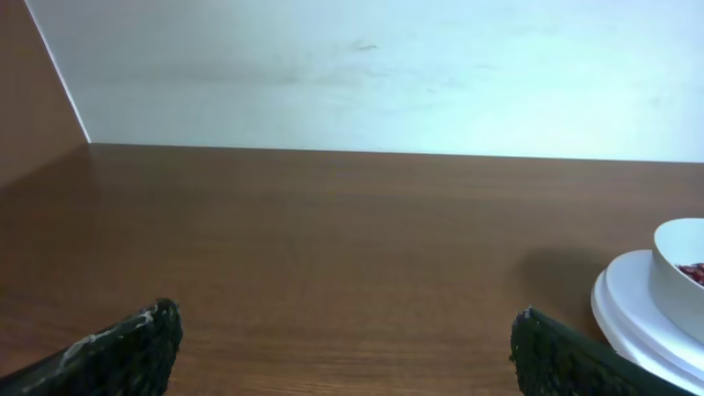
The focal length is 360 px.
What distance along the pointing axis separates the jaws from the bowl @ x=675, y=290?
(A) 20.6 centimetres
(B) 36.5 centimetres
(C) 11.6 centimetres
C
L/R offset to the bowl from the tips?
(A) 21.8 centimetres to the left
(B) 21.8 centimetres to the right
B
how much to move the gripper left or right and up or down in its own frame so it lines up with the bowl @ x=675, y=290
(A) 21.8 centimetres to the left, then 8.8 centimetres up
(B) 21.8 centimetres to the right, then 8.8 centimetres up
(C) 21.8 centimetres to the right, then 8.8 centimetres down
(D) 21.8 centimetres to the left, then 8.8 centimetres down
C
